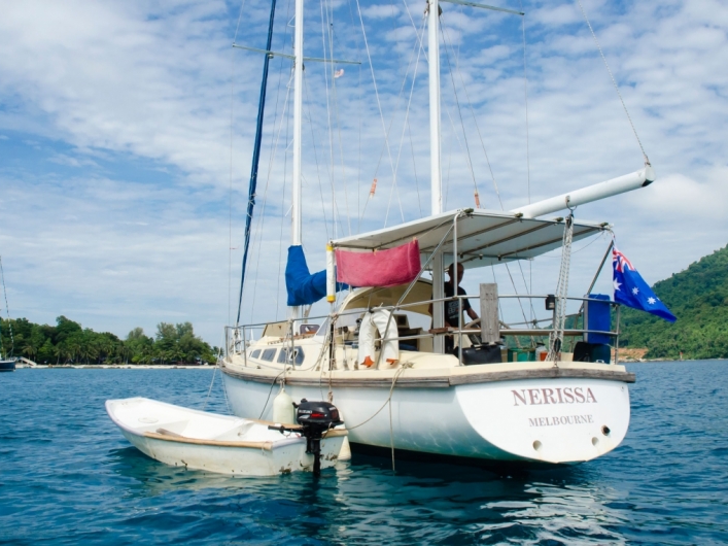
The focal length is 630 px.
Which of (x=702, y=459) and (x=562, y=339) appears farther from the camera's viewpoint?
(x=702, y=459)

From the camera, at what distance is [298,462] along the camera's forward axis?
9383mm

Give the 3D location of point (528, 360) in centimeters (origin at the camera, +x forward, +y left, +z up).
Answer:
(978, -255, -135)

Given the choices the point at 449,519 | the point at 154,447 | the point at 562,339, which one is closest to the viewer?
the point at 449,519

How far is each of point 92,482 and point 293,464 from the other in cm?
318

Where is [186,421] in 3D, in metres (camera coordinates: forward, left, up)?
(12.95, 3.65, -3.07)

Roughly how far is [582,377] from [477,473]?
2.12 m

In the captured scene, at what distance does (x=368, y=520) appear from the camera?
7114 mm

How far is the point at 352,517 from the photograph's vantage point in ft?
23.7

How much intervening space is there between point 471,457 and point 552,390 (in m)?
1.47

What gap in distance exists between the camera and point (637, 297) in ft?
30.1

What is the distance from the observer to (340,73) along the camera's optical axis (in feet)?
58.9

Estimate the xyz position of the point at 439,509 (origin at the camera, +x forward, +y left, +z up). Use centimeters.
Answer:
(746, -89, -280)

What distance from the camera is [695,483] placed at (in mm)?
8964

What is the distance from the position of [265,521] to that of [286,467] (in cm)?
217

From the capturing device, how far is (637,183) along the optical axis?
773 centimetres

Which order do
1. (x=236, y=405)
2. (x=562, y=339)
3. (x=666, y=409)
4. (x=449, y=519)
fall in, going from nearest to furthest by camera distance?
(x=449, y=519), (x=562, y=339), (x=236, y=405), (x=666, y=409)

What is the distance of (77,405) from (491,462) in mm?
21366

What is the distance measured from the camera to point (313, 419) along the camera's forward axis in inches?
364

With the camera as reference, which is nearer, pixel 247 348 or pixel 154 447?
pixel 154 447

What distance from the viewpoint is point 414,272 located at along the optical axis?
9.80m

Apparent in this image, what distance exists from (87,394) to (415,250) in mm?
29925
